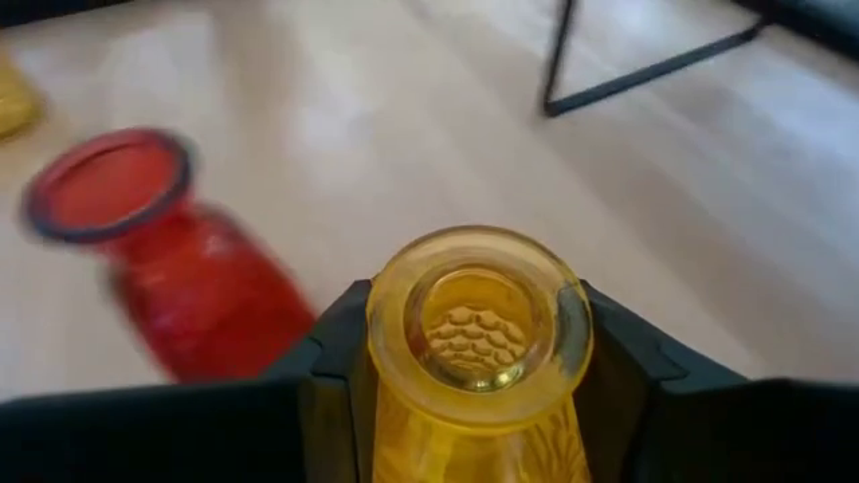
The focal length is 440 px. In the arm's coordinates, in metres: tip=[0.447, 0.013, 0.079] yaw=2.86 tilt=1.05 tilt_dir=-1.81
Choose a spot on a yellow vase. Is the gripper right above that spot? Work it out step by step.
Yellow vase: pixel (478, 352)
Going straight down, the gripper lands at: (469, 312)
Error right in the picture ≈ 0.000 m
Error up in the picture ≈ -0.016 m
Picture right, in the arm's axes = (cos(yaw), sin(yaw)) = (cos(2.86), sin(2.86)) = (-0.961, 0.278)
Picture up, in the arm's axes = (-sin(yaw), cos(yaw)) = (-0.278, -0.961)
Move = error right × picture right + error up × picture up = 0.000 × (-0.961, 0.278) + (-0.016) × (-0.278, -0.961) = (0.004, 0.015) m
New position = tip + move = (0.447, 0.013) + (0.004, 0.015) = (0.451, 0.028) m
Length of the move = √(0.004² + 0.015²) = 0.016 m
Lined up (within 0.02 m)? 0.016 < 0.02, so yes
